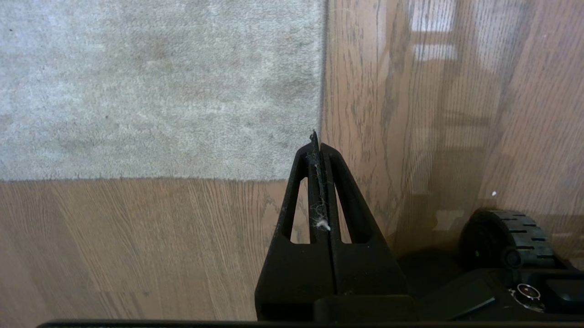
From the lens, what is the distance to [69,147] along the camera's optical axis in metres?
0.497

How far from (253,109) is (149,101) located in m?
0.163

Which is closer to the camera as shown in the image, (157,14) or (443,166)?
(157,14)

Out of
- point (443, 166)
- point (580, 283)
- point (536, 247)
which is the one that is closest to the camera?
point (580, 283)

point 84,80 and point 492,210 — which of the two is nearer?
point 84,80

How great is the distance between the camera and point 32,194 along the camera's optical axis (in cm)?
54.7

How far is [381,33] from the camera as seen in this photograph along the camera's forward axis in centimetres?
41.2

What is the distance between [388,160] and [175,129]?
35.2 cm

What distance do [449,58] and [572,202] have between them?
36.2cm

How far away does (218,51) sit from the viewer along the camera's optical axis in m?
0.416

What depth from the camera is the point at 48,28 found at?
41.3cm

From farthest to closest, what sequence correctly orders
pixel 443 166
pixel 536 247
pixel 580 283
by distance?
pixel 443 166 → pixel 536 247 → pixel 580 283

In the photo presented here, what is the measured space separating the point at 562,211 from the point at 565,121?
0.178 meters

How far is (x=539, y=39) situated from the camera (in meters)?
0.409

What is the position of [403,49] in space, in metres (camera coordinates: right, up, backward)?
(0.159, 0.172, -0.421)

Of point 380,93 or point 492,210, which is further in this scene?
point 492,210

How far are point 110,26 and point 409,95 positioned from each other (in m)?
0.445

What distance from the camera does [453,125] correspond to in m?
0.465

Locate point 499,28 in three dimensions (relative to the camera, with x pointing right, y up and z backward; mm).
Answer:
(289, 197, -404)

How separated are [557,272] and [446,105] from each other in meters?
0.261

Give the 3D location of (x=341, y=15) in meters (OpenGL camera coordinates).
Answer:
(0.068, 0.212, -0.404)

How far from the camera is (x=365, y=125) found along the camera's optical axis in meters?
0.470

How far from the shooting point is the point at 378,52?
42.3 centimetres
